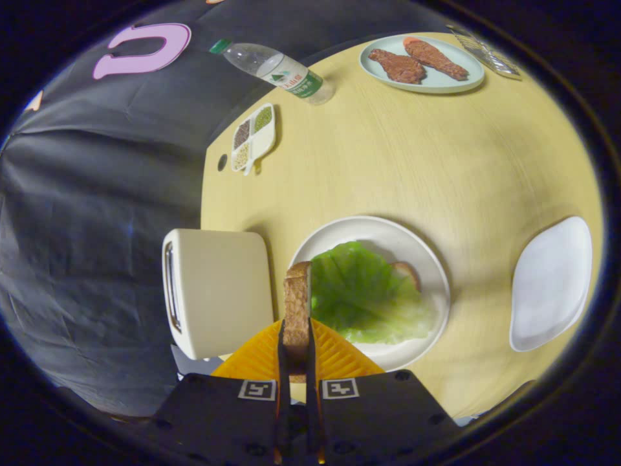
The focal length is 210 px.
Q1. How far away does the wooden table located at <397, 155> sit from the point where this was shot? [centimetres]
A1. Roughly 22.8 centimetres.

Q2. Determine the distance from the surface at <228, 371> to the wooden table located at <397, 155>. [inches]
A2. Close to 11.0 inches.

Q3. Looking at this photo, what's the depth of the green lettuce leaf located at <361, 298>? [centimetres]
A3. 19.9 centimetres.

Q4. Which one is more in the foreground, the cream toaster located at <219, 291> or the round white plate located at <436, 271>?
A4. The round white plate is closer.

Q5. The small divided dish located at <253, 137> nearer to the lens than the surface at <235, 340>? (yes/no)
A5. no

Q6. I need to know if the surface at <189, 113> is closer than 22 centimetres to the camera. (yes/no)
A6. no

